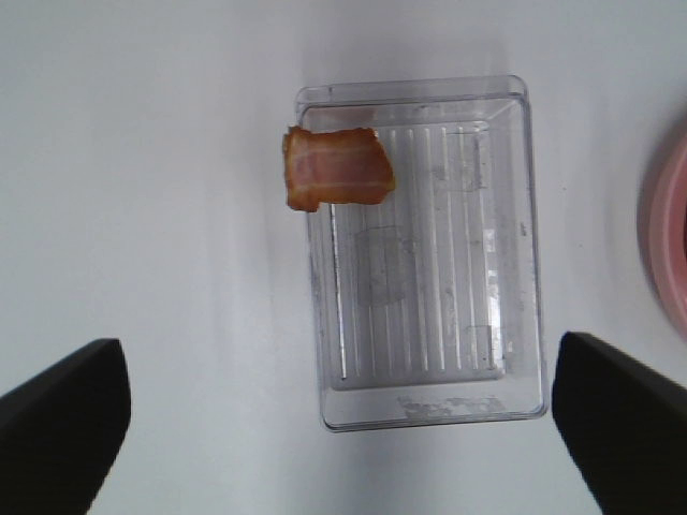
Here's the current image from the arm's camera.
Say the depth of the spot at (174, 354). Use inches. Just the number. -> 13.6
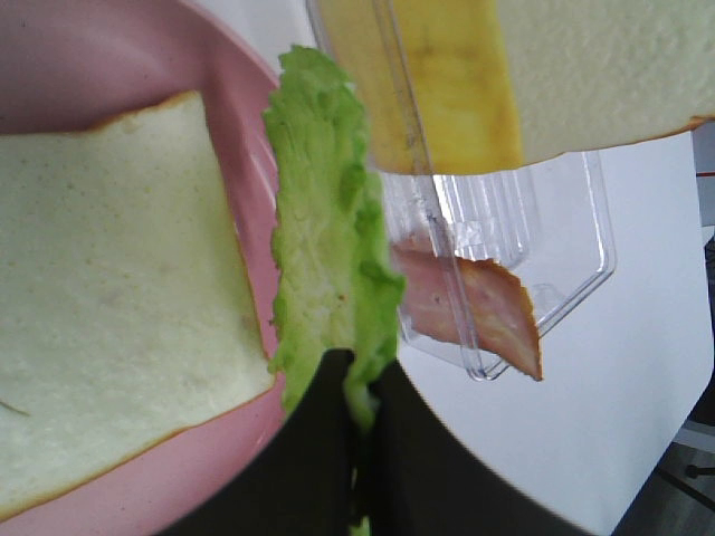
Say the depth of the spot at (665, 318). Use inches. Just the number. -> 19.5
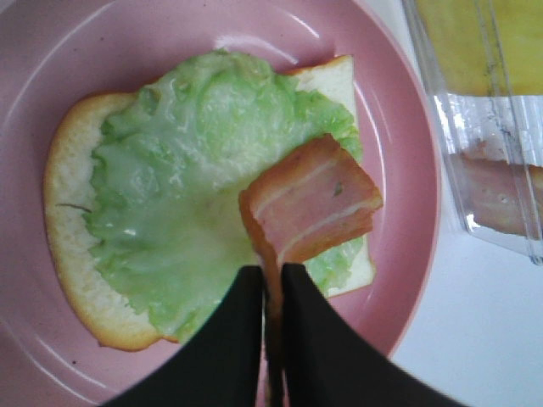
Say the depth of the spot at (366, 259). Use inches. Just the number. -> 7.8
